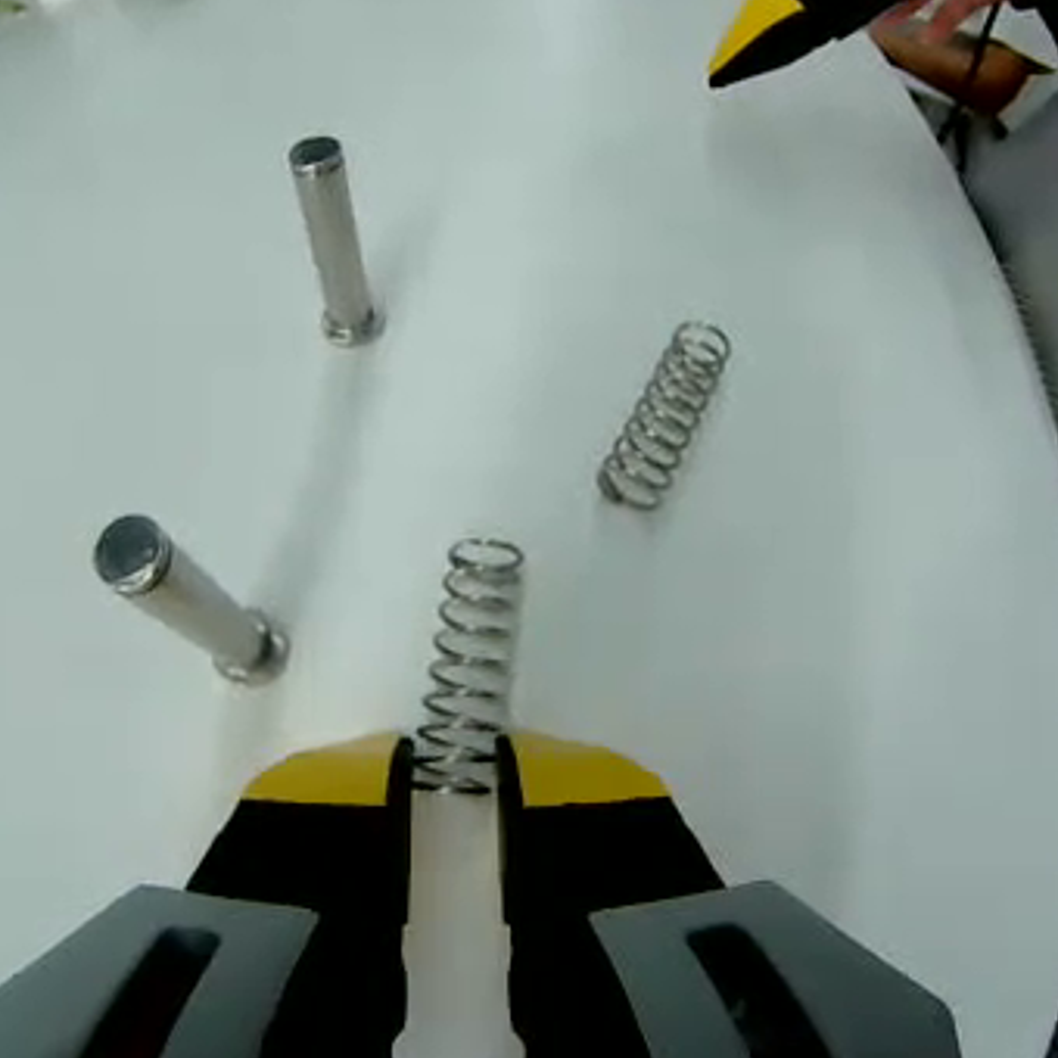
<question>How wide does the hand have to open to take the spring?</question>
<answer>about 0.016 m</answer>
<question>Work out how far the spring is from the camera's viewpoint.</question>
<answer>about 0.133 m</answer>
